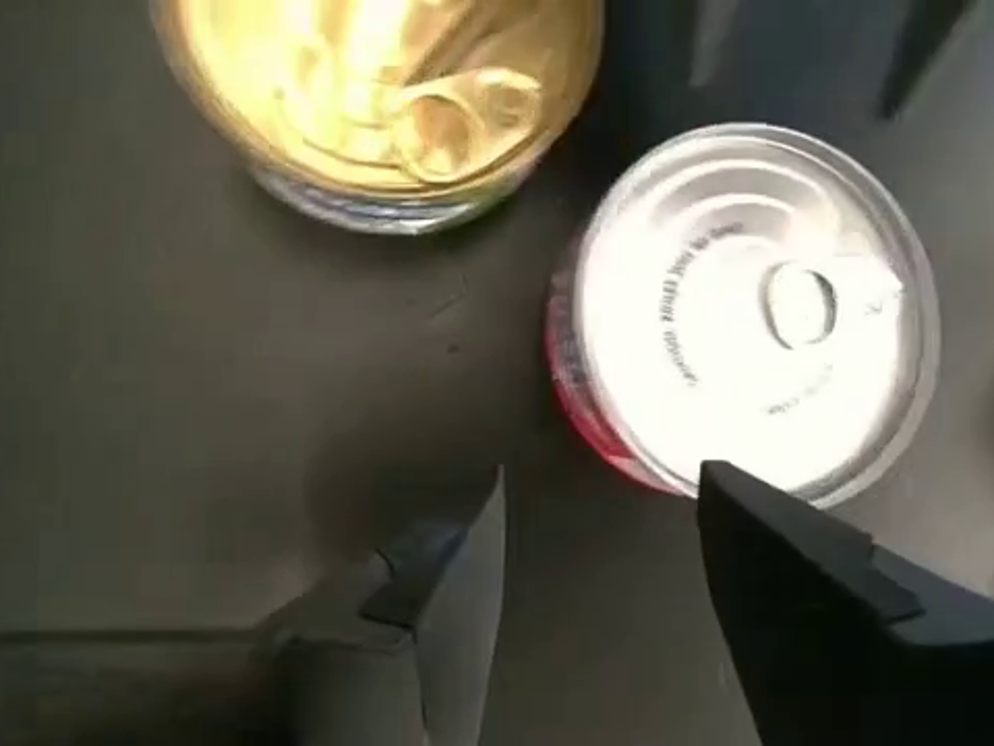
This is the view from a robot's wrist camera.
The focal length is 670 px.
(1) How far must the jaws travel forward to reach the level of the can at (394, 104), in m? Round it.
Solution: 0.05m
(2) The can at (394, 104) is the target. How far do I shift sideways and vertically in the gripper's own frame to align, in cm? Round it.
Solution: Left 4cm and up 6cm
